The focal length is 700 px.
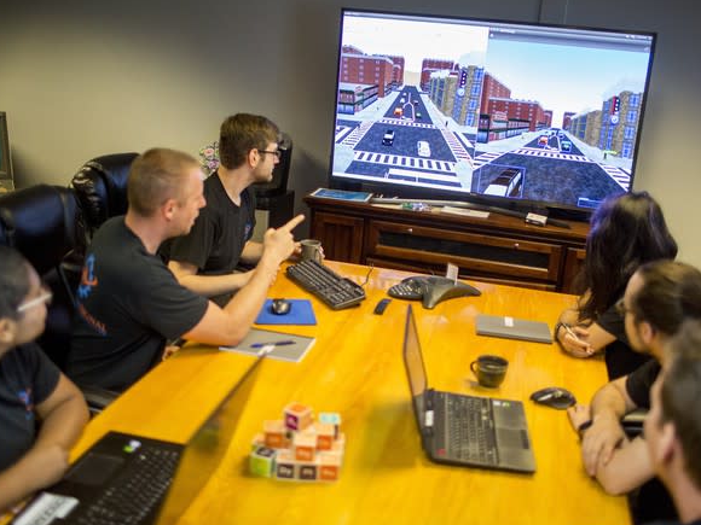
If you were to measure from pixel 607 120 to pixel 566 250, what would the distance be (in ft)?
2.44

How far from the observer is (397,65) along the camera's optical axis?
3928 millimetres

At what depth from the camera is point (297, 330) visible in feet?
6.97

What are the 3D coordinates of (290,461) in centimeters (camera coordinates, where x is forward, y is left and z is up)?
(139, 12, -40)

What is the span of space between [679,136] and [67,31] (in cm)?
382

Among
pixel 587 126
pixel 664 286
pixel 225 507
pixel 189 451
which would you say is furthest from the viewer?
pixel 587 126

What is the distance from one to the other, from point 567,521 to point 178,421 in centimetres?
84

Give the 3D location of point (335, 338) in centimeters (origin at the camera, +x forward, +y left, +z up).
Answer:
(209, 5, -23)

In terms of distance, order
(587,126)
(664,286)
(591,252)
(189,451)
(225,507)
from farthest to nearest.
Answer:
(587,126) > (591,252) > (664,286) > (225,507) > (189,451)

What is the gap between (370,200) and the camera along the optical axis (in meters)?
3.97

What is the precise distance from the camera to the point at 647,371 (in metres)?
1.83

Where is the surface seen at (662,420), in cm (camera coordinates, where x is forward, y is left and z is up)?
(105, -47, -24)

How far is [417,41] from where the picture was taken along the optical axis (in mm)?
3878

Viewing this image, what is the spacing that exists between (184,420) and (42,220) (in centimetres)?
78

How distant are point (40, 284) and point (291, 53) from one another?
315 centimetres

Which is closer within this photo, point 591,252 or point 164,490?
point 164,490

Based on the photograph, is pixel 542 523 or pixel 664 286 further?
pixel 664 286

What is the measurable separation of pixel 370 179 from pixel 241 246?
1.51 m

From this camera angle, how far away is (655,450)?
1072 millimetres

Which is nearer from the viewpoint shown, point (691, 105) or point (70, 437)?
point (70, 437)

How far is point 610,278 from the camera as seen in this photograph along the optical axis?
2.24 m

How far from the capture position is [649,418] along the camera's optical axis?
3.73 feet

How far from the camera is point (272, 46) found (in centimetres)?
428
